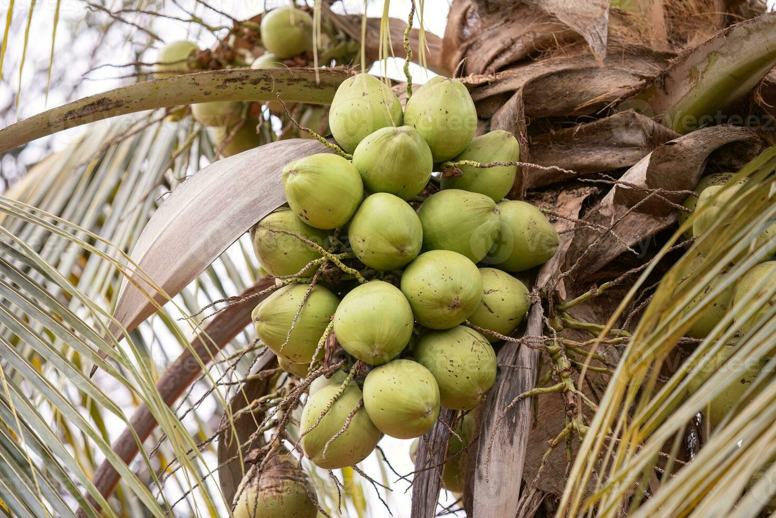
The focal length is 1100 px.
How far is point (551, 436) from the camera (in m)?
2.465
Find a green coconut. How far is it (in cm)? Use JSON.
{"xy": [335, 425], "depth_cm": 217.5}
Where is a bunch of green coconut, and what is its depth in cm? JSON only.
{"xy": [396, 266], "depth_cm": 225.4}
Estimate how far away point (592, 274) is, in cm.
256.8
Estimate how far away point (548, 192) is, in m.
2.735
